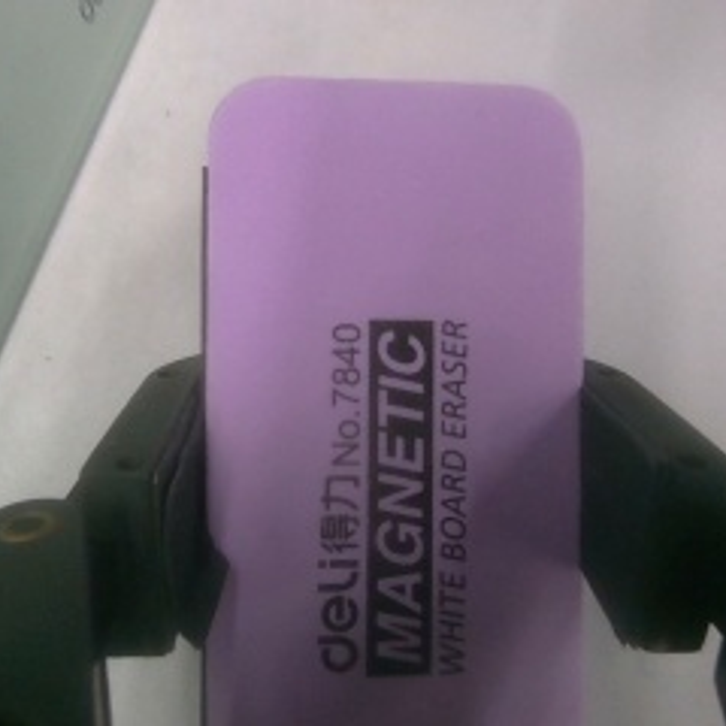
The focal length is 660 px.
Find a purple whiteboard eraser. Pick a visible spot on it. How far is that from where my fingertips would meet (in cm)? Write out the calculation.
Where the fingertips would meet: at (373, 407), depth ~ 11.4 cm
Purple whiteboard eraser: at (394, 198), depth ~ 8.4 cm
Forward = object depth - fingertip depth = 8.4 - 11.4 = -3.0 cm
Right of the fingertips ~ 0.0 cm
Down from the fingertips ~ -2.9 cm
Straight-line distance = sqrt(forward**2 + right**2 + down**2) = sqrt((-3.0)**2 + 0.0**2 + (-2.9)**2) = 4.2 cm
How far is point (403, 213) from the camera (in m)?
0.084
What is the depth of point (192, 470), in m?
0.078
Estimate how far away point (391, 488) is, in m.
0.082
